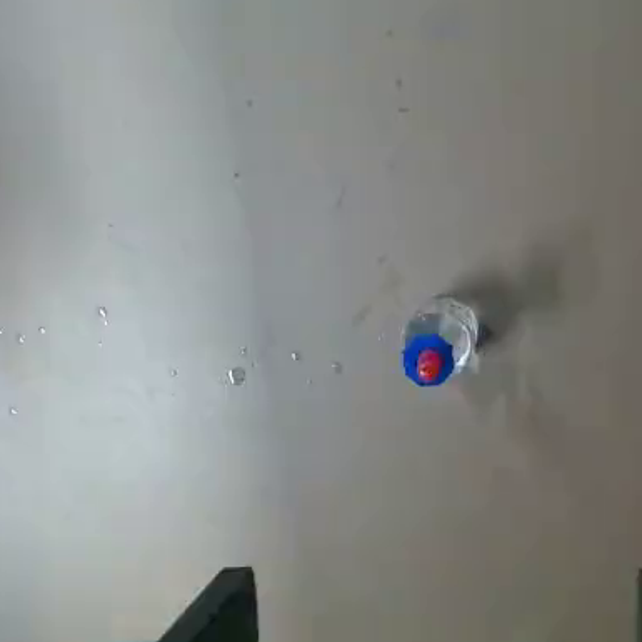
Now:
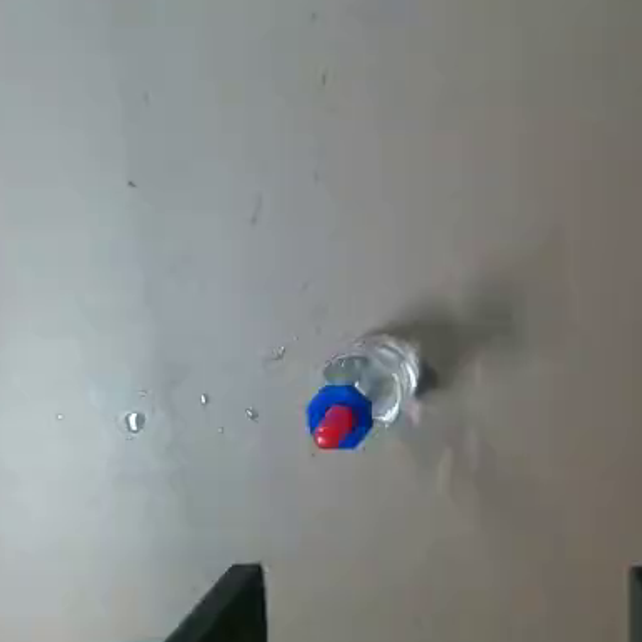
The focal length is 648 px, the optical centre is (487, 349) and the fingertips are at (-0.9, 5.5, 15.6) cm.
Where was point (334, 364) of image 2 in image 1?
[417, 318]
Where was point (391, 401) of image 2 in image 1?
[463, 349]
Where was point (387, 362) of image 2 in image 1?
[458, 317]
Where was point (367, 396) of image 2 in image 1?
[449, 343]
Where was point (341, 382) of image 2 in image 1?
[427, 332]
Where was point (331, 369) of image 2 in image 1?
[415, 322]
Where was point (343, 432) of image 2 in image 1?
[436, 369]
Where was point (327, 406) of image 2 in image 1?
[420, 350]
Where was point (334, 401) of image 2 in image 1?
[425, 346]
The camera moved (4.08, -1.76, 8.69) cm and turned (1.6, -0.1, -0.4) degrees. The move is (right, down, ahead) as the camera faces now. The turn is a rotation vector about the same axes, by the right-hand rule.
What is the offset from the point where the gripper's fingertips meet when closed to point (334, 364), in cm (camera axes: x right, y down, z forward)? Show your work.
Same point in image 1: (417, 318)
Lens distortion: small
Corrected for the turn = (417, 318) rotated by (-1.6, 0.1, 0.4) degrees = (418, 336)
Disparity in x = 418 - 334 = 84 px
Pixels from centre = 418 - 487 = -69 px
Depth = (focal length · move right - pixels from centre · move ahead) / disparity = (648 · 4.08 - (-69) · 8.69) / 84 = (2643.84 - (-599.61)) / 84 = 3243.45 / 84 = 38.6 cm
Right of the camera = (x - centre x) · depth / focal length = (334 - 487) · 38.6 / 648 = -9.1 cm
Down from the camera = (y - centre y) · depth / focal length = (364 - 349) · 38.6 / 648 = 0.9 cm
Offset = (right, down, depth) - fingertips = (-9.1, 0.9, 38.6) - (-0.9, 5.5, 15.6) = (-8.2, -4.6, 23.0) cm
Between the fingers? no
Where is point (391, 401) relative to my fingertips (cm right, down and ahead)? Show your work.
Same point in image 1: (463, 349)
Lens distortion: small
Corrected for the turn = (463, 349) rotated by (-1.6, 0.1, 0.4) degrees = (464, 367)
Disparity in x = 464 - 391 = 73 px
Pixels from centre = 464 - 487 = -23 px
Depth = (focal length · move right - pixels from centre · move ahead) / disparity = (648 · 4.08 - (-23) · 8.69) / 73 = (2643.84 - (-199.87)) / 73 = 2843.71 / 73 = 39.0 cm
Right of the camera = (x - centre x) · depth / focal length = (391 - 487) · 39.0 / 648 = -5.8 cm
Down from the camera = (y - centre y) · depth / focal length = (401 - 349) · 39.0 / 648 = 3.1 cm
Offset = (right, down, depth) - fingertips = (-5.8, 3.1, 39.0) - (-0.9, 5.5, 15.6) = (-4.9, -2.4, 23.4) cm
Between the fingers? no
